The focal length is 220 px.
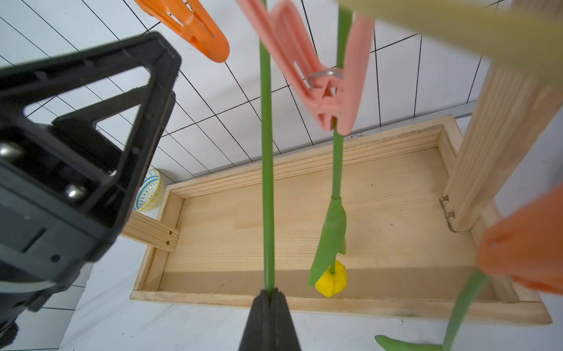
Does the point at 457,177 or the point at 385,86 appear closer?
the point at 457,177

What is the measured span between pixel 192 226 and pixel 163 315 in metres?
0.169

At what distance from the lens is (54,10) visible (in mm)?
294

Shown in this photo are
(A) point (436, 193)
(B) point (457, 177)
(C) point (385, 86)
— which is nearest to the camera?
(B) point (457, 177)

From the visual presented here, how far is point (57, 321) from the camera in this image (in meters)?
0.524

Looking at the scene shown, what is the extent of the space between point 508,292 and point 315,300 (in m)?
0.190

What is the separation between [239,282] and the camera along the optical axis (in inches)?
14.77

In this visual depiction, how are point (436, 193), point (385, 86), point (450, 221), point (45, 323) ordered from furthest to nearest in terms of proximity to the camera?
1. point (45, 323)
2. point (385, 86)
3. point (436, 193)
4. point (450, 221)

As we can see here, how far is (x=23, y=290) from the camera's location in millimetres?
90

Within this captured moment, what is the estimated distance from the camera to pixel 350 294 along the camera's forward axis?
302 millimetres

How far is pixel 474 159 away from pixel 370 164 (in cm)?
18.0

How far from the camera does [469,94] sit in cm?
37.5

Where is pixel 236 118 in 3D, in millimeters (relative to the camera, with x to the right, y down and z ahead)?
(-92, -105, 436)

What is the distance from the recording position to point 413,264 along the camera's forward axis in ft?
0.958

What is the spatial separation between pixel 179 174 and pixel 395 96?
0.543 metres

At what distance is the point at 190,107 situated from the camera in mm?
419

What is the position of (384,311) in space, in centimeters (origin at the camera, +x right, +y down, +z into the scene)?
(11.2, 14.0, 24.1)

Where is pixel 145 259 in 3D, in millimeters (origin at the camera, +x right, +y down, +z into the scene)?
(-282, 163, 430)

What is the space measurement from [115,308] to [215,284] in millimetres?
284

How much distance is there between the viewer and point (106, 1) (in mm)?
284

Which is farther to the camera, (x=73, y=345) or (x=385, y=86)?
(x=73, y=345)

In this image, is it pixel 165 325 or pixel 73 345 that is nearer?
pixel 165 325

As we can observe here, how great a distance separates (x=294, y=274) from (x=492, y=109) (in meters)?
0.292
